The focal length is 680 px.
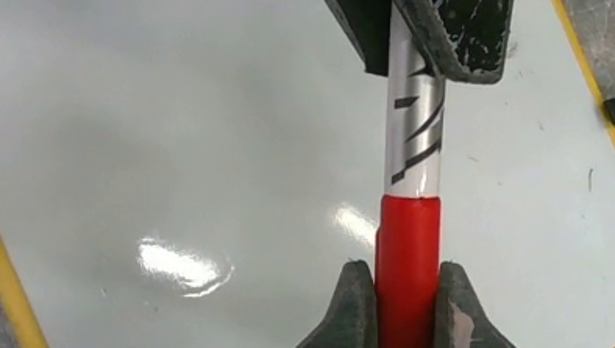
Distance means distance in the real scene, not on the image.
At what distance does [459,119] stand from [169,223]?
13.1 cm

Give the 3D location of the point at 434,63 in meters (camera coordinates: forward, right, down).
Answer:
(0.110, 0.021, -0.018)

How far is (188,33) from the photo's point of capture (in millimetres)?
233

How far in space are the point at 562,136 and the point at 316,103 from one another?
0.133 meters

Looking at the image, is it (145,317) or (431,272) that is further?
(145,317)

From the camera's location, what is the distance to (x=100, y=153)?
0.699 ft

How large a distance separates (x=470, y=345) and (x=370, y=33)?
0.054 m

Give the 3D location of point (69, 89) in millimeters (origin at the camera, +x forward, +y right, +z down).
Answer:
(214, -69, -25)

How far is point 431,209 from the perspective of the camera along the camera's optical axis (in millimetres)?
117

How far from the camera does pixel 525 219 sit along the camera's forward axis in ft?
0.937

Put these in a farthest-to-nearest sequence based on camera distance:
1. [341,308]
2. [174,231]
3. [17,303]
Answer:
1. [174,231]
2. [17,303]
3. [341,308]

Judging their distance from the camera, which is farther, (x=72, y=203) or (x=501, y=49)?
(x=72, y=203)

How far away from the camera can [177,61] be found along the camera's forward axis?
22.9cm

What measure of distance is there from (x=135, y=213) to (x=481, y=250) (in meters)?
0.137

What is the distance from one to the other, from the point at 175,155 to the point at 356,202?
67 millimetres

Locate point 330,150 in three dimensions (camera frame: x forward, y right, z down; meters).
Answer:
(0.249, 0.009, -0.008)

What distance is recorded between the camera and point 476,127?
0.940 ft

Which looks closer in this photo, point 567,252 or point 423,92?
point 423,92

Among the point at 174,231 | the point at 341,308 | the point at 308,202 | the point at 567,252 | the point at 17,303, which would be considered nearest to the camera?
the point at 341,308

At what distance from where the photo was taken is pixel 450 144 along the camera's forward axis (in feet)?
0.909

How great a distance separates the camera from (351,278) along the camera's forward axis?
126 millimetres

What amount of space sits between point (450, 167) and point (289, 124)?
0.073 metres

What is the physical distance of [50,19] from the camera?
21.6 cm
